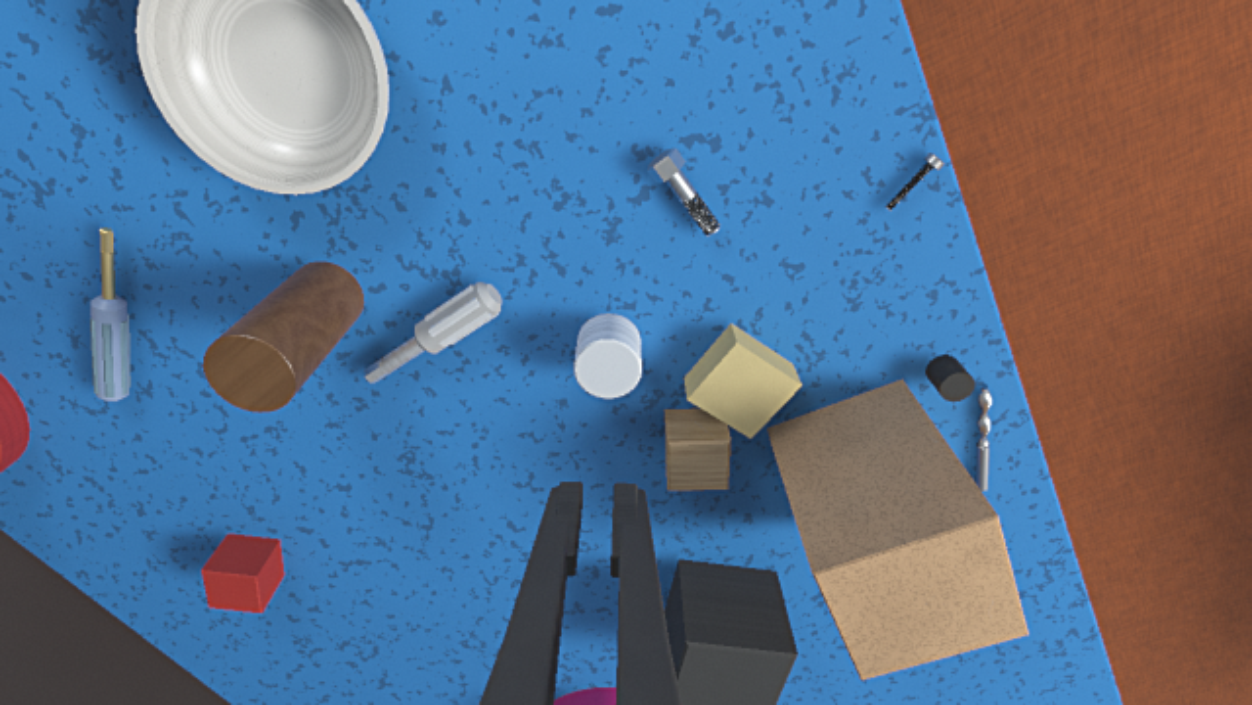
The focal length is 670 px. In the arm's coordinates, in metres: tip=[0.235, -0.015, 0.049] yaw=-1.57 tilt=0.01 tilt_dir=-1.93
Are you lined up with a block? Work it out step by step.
Block: pixel (742, 380)
Where the gripper would land: (609, 297)
Error right in the picture ≈ 0.060 m
Error up in the picture ≈ -0.031 m
Picture right, in the arm's axes = (cos(yaw), sin(yaw)) = (cos(-1.57), sin(-1.57)) = (0.001, -1.000)
Picture up, in the arm's axes = (-sin(yaw), cos(yaw)) = (1.000, 0.001)
Move = error right × picture right + error up × picture up = 0.060 × (0.001, -1.000) + (-0.031) × (1.000, 0.001) = (-0.031, -0.060) m
New position = tip + move = (0.235, -0.015) + (-0.031, -0.060) = (0.204, -0.075) m
Length of the move = √((-0.031)² + (-0.060)²) = 0.068 m
Lined up (within 0.02 m)? 0.068 ≥ 0.02, so no
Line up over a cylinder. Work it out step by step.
Cylinder: pixel (607, 357)
Where the gripper would land: (609, 297)
Error right in the picture ≈ 0.000 m
Error up in the picture ≈ -0.016 m
Picture right, in the arm's axes = (cos(yaw), sin(yaw)) = (cos(-1.57), sin(-1.57)) = (0.001, -1.000)
Picture up, in the arm's axes = (-sin(yaw), cos(yaw)) = (1.000, 0.001)
Move = error right × picture right + error up × picture up = 0.000 × (0.001, -1.000) + (-0.016) × (1.000, 0.001) = (-0.016, 0.000) m
New position = tip + move = (0.235, -0.015) + (-0.016, 0.000) = (0.219, -0.015) m
Length of the move = √((-0.016)² + 0.000²) = 0.016 m
Lined up before moving (within 0.02 m)? 0.016 < 0.02, so yes
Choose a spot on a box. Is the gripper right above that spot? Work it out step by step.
Box: pixel (896, 533)
Where the gripper would land: (609, 297)
Error right in the picture ≈ 0.110 m
Error up in the picture ≈ -0.054 m
Picture right, in the arm's axes = (cos(yaw), sin(yaw)) = (cos(-1.57), sin(-1.57)) = (0.001, -1.000)
Picture up, in the arm's axes = (-sin(yaw), cos(yaw)) = (1.000, 0.001)
Move = error right × picture right + error up × picture up = 0.110 × (0.001, -1.000) + (-0.054) × (1.000, 0.001) = (-0.054, -0.110) m
New position = tip + move = (0.235, -0.015) + (-0.054, -0.110) = (0.181, -0.125) m
Length of the move = √((-0.054)² + (-0.110)²) = 0.123 m
Lined up (within 0.02 m)? 0.123 ≥ 0.02, so no
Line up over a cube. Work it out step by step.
Cube: pixel (697, 451)
Where the gripper would land: (609, 297)
Error right in the picture ≈ 0.042 m
Error up in the picture ≈ -0.063 m
Picture right, in the arm's axes = (cos(yaw), sin(yaw)) = (cos(-1.57), sin(-1.57)) = (0.001, -1.000)
Picture up, in the arm's axes = (-sin(yaw), cos(yaw)) = (1.000, 0.001)
Move = error right × picture right + error up × picture up = 0.042 × (0.001, -1.000) + (-0.063) × (1.000, 0.001) = (-0.063, -0.042) m
New position = tip + move = (0.235, -0.015) + (-0.063, -0.042) = (0.172, -0.057) m
Length of the move = √((-0.063)² + (-0.042)²) = 0.076 m
Lined up before moving (within 0.02 m)? 0.076 ≥ 0.02, so no
